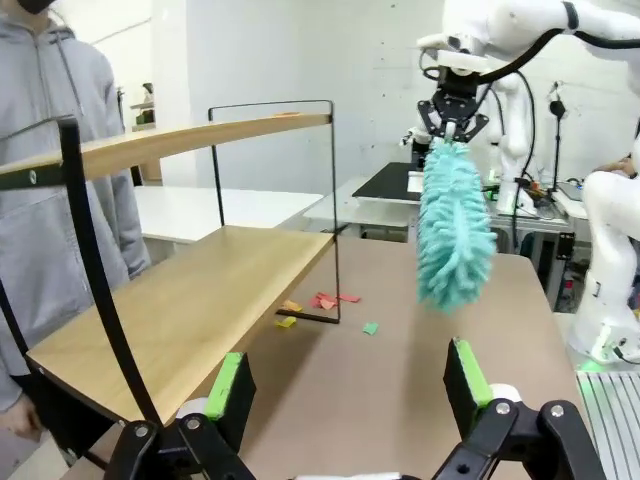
[INFO] closer to viewer the spot at (579, 131) vs the spot at (478, 395): the spot at (478, 395)
[INFO] the spot at (582, 272) distance from lens: 2.46 m
[INFO] closer one (the spot at (440, 211), the spot at (569, 285)): the spot at (440, 211)
[INFO] the spot at (208, 405) depth estimate: 0.11 m
[INFO] measured depth of the spot at (531, 200): 1.61 m
[INFO] measured distance the spot at (440, 211) to the spot at (579, 131): 3.33 m
